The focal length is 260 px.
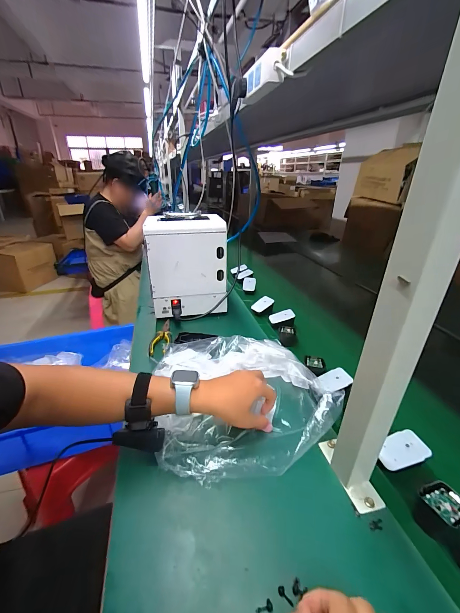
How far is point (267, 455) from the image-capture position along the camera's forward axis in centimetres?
41.2

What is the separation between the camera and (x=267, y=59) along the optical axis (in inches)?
18.50

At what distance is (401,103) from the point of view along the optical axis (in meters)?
0.757

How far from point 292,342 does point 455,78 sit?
1.808 ft

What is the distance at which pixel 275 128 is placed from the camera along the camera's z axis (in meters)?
1.280

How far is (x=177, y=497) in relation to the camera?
0.364 meters

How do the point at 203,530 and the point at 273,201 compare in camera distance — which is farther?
the point at 273,201

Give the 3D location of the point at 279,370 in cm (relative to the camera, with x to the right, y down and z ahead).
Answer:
(10.5, 13.3, 56.5)

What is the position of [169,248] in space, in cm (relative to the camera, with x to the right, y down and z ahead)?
(-16.0, -15.4, 67.7)

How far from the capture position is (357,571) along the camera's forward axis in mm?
303

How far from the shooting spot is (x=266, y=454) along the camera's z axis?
0.414 meters

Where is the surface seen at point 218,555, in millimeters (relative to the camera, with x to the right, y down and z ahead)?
(-13, 282, 308)

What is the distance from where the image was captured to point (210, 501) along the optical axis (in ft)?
1.176

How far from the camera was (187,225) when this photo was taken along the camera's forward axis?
68.0 cm

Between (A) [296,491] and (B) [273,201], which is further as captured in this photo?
(B) [273,201]

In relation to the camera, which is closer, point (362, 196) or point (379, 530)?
point (379, 530)

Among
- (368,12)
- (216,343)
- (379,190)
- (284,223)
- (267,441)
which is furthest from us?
(284,223)

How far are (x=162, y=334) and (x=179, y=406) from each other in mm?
334

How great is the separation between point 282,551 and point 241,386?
0.191m

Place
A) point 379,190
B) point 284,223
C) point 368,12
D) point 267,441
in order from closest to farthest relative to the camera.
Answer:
point 368,12 → point 267,441 → point 379,190 → point 284,223

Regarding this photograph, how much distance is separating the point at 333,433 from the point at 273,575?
0.211 m

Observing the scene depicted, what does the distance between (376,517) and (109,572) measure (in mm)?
324

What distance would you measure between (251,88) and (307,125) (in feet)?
2.361
